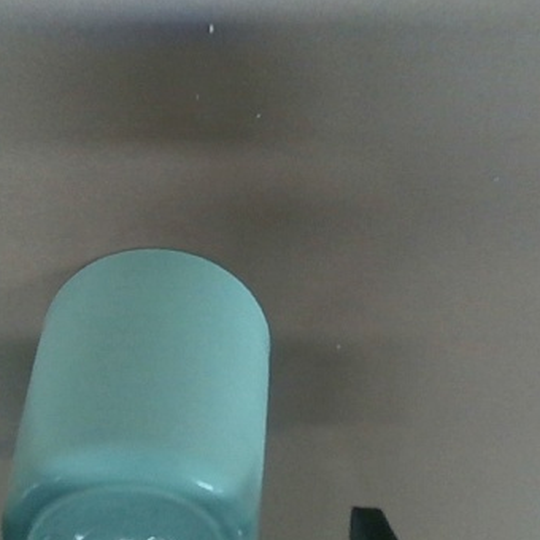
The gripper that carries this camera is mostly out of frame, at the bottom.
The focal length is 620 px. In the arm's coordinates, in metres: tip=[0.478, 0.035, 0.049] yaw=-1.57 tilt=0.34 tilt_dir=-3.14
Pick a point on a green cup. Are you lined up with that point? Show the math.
Green cup: pixel (142, 455)
Spot straight below the gripper: (174, 521)
Offset right in the image ≈ -0.003 m
Offset up in the image ≈ 0.045 m
Image right, in the arm's axes = (cos(yaw), sin(yaw)) = (cos(-1.57), sin(-1.57)) = (0.001, -1.000)
Image up, in the arm's axes = (-sin(yaw), cos(yaw)) = (1.000, 0.001)
Move = offset right * image right + offset up * image up = -0.003 * (0.001, -1.000) + 0.045 * (1.000, 0.001) = (0.045, 0.003) m
Target = tip + move = (0.478, 0.035) + (0.045, 0.003) = (0.523, 0.038) m
Distance to move = sqrt(0.045^2 + 0.003^2) = 0.045 m
Lined up (within 0.02 m)? 0.045 >= 0.02, so no
